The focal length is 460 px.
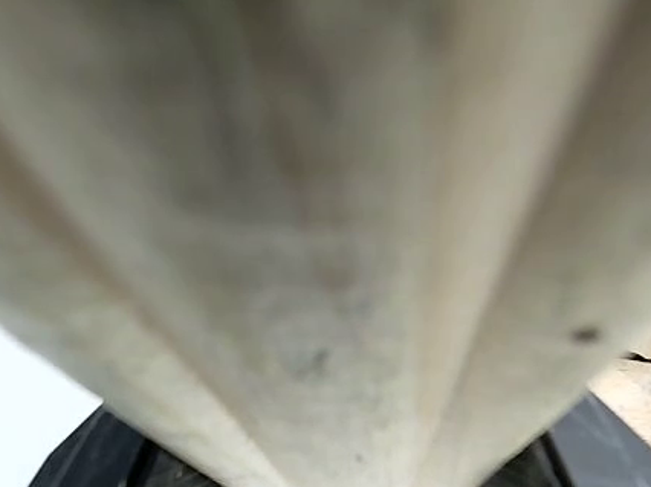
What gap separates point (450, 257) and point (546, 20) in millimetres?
19

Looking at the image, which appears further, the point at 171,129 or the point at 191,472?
the point at 191,472

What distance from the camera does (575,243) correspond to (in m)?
0.040

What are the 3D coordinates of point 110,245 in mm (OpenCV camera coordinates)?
(-19, 0, 43)

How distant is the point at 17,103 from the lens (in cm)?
3.8

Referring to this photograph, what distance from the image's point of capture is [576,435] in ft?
0.190

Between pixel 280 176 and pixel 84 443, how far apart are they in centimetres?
5.0

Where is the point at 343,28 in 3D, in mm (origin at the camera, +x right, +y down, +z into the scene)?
(1, -15, 34)

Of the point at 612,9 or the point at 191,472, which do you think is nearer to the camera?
the point at 612,9

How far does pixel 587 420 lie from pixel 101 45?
0.069 m

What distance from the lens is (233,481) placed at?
6.8 centimetres

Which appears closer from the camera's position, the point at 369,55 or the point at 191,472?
the point at 369,55

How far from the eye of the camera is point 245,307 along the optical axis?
1.80 inches

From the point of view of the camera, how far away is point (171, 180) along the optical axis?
3.9cm

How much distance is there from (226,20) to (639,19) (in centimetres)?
2.8

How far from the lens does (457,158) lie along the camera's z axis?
0.037 meters

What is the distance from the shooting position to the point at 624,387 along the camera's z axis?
0.191m

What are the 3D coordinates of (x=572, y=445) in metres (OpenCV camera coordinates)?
(0.032, 0.026, 0.057)

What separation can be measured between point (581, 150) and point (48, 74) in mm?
41

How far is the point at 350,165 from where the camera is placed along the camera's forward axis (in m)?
0.038

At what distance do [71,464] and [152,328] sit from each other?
28 millimetres
